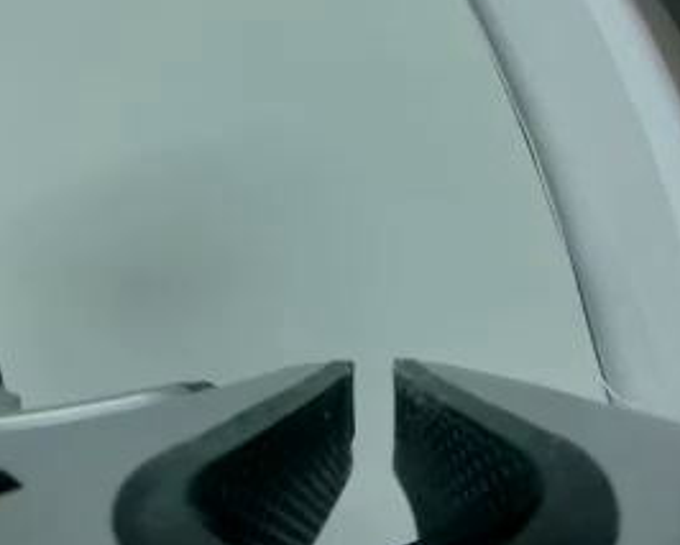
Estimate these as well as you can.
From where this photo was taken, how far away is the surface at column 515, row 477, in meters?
0.066 metres
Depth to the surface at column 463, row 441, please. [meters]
0.080 metres
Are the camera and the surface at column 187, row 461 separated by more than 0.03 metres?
yes
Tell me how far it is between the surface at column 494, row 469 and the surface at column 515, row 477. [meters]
0.006 metres
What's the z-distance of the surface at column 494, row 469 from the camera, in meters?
0.072 metres
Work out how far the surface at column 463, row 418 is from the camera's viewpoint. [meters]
0.078 metres
